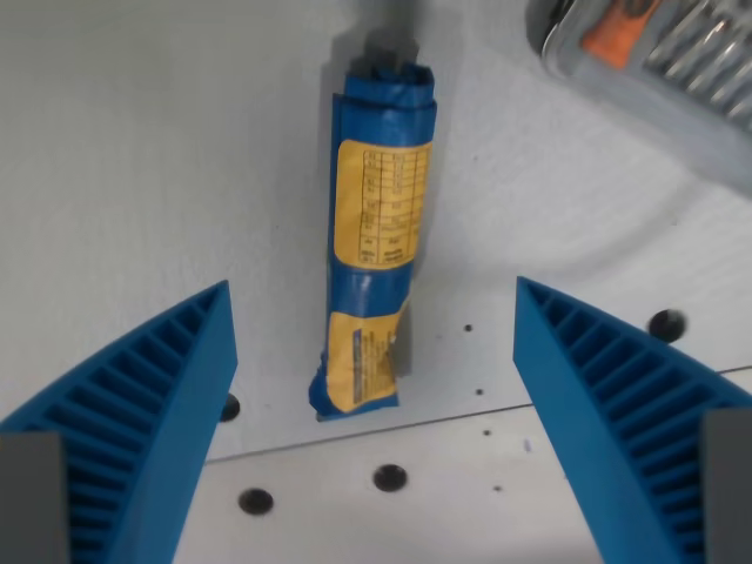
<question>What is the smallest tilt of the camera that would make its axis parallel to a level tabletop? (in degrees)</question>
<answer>about 63°</answer>
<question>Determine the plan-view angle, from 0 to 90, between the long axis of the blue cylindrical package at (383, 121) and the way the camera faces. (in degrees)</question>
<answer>about 8°</answer>
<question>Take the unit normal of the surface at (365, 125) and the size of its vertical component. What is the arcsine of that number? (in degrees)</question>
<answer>about 66°</answer>
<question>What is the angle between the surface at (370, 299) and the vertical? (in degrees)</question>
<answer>about 84°</answer>
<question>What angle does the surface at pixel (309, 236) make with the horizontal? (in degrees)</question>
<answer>about 0°</answer>
